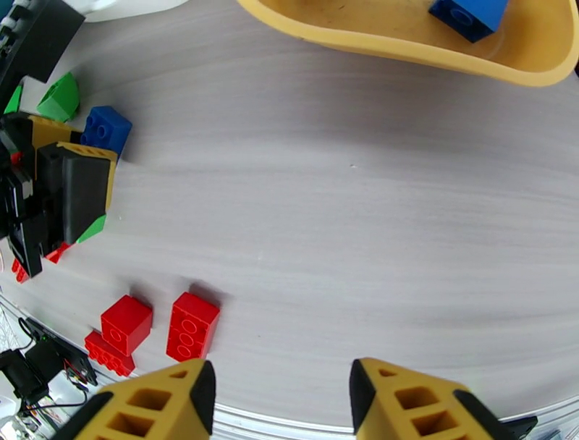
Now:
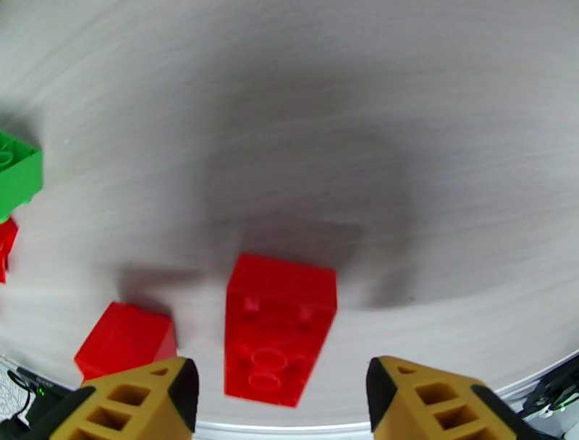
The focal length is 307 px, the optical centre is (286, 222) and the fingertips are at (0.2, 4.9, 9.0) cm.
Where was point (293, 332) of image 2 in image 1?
[195, 328]
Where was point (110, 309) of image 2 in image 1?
[123, 298]
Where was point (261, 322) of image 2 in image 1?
[185, 323]
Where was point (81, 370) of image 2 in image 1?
[90, 328]
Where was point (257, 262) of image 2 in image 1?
[190, 297]
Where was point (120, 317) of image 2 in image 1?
[128, 303]
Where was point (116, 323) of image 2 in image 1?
[125, 306]
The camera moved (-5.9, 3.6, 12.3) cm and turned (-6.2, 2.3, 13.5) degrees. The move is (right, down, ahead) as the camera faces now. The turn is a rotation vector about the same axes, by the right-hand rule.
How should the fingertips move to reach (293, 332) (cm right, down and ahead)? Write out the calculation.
Same point in image 1: (195, 328)
Lens distortion: too large to triangulate
Estimated depth ≈ 8.7 cm
Right of the camera = (x − centre x) × depth / focal length = (293 − 286) × 8.7 / 307 = 0.2 cm
Down from the camera = (y − centre y) × depth / focal length = (332 − 222) × 8.7 / 307 = 3.1 cm
From the fingertips = (right, down, depth) − fingertips = (0.2, 3.1, 8.7) − (0.2, 4.9, 9.0) = (0.0, -1.8, -0.3) cm
Between the fingers? maybe
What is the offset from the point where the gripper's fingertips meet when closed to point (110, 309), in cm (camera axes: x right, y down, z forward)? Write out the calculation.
Same point in image 1: (123, 298)
Lens distortion: too large to triangulate
Estimated depth ≈ 11.3 cm
Right of the camera ≈ -7.8 cm
Down from the camera ≈ 3.8 cm
From the fingertips = (right, down, depth) − fingertips = (-7.8, 3.8, 11.3) − (0.2, 4.9, 9.0) = (-8.0, -1.1, 2.3) cm
Between the fingers? no
